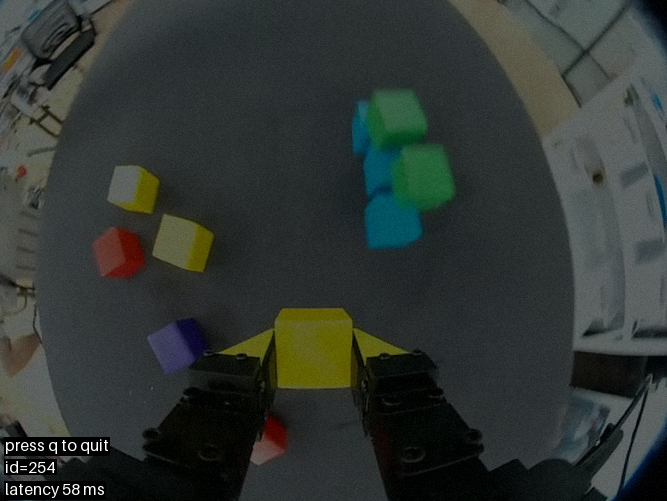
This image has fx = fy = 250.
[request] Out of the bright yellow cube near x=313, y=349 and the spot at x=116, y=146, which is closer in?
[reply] the bright yellow cube near x=313, y=349
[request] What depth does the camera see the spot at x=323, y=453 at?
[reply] 16.1 centimeters
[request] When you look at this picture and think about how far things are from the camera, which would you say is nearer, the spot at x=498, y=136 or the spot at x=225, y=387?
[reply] the spot at x=225, y=387
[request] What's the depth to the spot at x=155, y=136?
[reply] 18.0 centimeters
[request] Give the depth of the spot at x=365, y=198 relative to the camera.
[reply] 19.2 centimeters
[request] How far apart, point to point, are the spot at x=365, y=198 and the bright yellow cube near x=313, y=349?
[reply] 12.9 centimeters
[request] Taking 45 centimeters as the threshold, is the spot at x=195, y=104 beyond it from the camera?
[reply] no
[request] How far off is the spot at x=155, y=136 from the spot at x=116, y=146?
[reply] 5.5 centimeters
